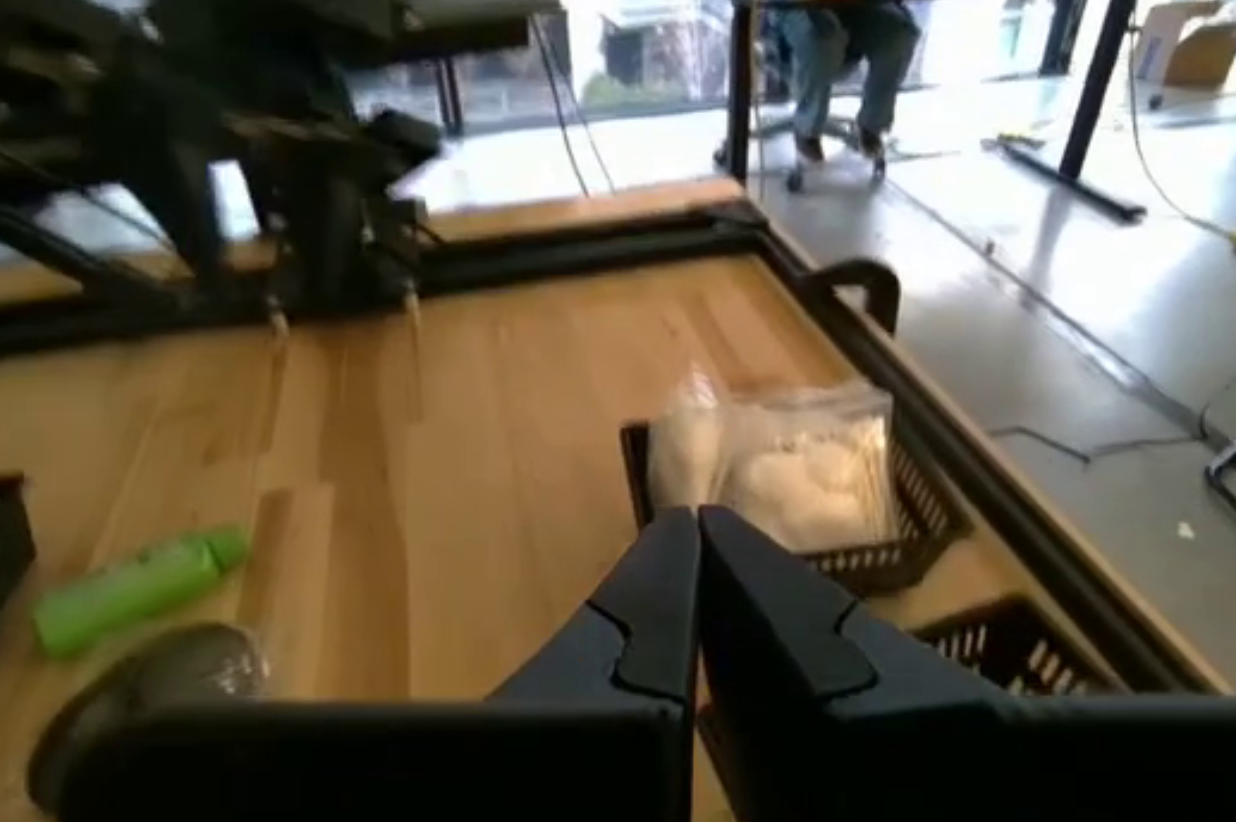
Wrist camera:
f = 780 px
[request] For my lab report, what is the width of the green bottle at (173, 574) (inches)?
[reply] 1.2 inches
